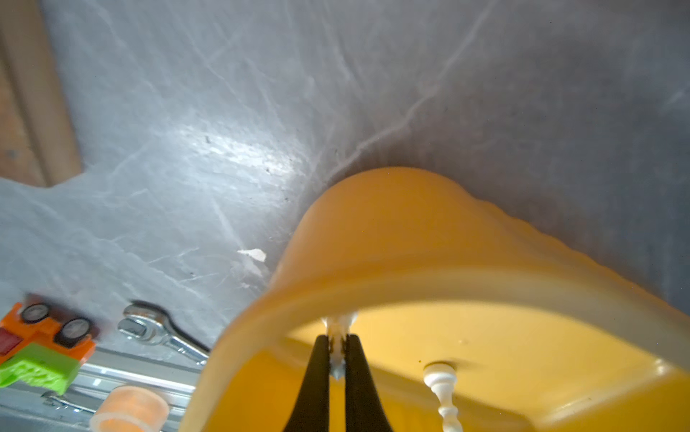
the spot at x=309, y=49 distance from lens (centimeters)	7.6
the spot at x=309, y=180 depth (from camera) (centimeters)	9.8
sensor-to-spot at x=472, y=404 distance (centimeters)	17.6
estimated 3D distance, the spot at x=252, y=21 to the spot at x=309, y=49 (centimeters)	1.8
